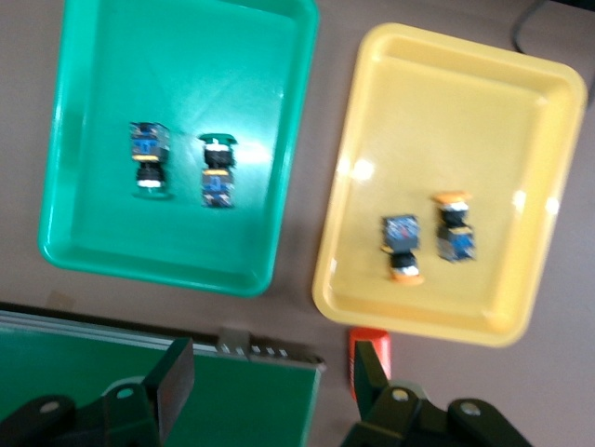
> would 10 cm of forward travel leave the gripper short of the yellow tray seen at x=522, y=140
yep
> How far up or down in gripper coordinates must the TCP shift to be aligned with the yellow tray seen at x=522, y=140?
up 5.1 in
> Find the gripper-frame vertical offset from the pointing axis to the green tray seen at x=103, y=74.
up 7.7 in
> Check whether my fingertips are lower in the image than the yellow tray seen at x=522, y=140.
yep
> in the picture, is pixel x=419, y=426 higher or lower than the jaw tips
lower
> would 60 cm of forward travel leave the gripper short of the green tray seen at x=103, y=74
nope
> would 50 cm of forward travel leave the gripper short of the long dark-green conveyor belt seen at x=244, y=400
nope
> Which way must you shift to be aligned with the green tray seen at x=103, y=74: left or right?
left
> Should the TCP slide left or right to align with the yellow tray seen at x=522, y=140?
right
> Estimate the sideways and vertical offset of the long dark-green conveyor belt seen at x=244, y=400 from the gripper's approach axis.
left 1.8 in / down 5.7 in
